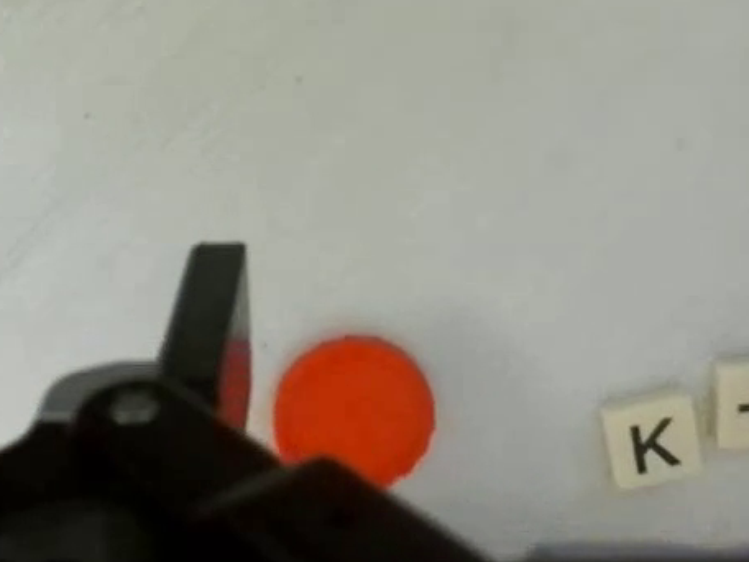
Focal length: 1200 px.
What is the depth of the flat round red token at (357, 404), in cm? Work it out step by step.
Physical span ≈ 3.3 cm
Endpoints: (276, 383), (435, 425)
Span in pixels = √((435 − 276)² + (425 − 383)²) = 164 px
Depth = focal length × physical span ÷ span in pixels = 1200 × 3.3 ÷ 164 = 24.1 cm
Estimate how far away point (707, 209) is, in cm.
23.7
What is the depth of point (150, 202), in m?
0.226
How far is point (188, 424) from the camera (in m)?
0.112
